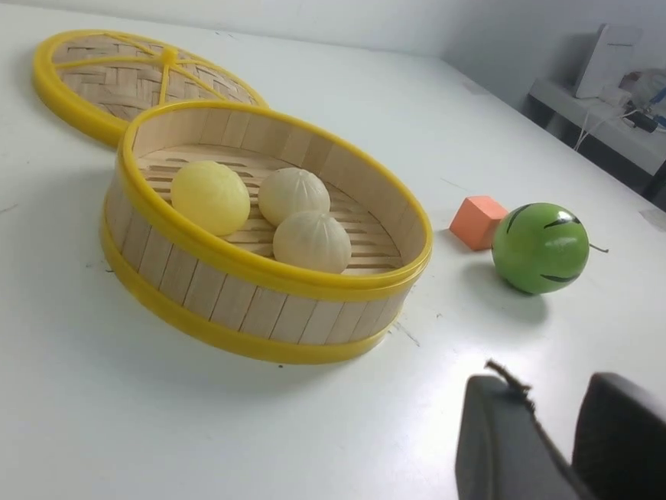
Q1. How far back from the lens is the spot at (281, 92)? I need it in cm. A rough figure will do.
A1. 80 cm

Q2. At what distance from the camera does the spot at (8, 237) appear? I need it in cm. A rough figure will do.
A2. 41 cm

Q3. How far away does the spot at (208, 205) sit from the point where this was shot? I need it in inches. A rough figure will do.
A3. 17 in

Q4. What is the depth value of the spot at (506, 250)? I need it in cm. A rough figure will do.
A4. 59 cm

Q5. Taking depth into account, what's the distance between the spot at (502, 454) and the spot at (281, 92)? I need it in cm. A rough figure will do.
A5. 74 cm

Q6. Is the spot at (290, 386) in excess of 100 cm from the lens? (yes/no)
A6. no

